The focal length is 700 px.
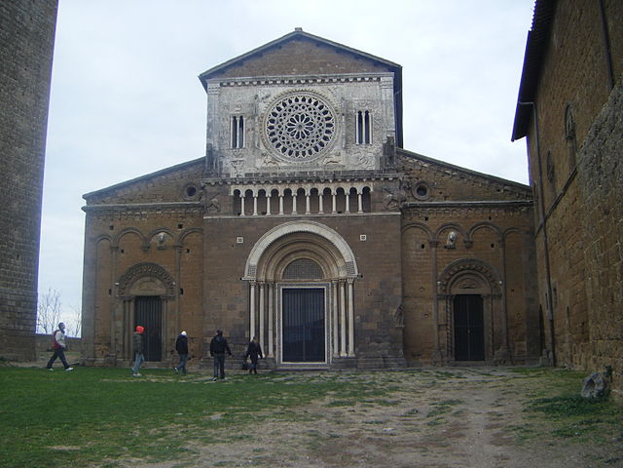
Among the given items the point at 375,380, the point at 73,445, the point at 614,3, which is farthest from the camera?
the point at 375,380

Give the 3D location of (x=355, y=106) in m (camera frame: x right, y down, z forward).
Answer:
(1.89, -5.42, 29.97)

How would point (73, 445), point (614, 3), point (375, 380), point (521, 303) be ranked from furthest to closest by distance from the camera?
point (521, 303) → point (375, 380) → point (614, 3) → point (73, 445)

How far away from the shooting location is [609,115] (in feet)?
43.3

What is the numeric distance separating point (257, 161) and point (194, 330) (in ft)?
25.0

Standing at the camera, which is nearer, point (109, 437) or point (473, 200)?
point (109, 437)

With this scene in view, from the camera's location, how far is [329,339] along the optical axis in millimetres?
28750

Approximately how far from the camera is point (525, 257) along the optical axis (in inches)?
1148

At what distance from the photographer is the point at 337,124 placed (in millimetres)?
29891

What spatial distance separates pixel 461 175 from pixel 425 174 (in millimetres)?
1526

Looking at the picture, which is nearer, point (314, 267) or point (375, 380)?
point (375, 380)

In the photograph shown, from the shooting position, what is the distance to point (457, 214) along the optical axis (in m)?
29.5

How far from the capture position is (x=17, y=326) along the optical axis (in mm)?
28609

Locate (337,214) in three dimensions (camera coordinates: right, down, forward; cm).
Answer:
(105, -82, 2870)

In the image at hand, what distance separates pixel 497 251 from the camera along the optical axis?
29.3m

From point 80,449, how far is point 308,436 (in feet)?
12.6

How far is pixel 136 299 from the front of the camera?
30500 millimetres

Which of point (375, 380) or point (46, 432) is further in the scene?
point (375, 380)

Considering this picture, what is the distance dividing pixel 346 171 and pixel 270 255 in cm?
469

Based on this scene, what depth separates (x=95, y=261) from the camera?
30.6m

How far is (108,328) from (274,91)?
489 inches

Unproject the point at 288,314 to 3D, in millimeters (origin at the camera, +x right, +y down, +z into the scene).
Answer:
(-959, 3365, 29438)

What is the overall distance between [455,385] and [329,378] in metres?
4.70
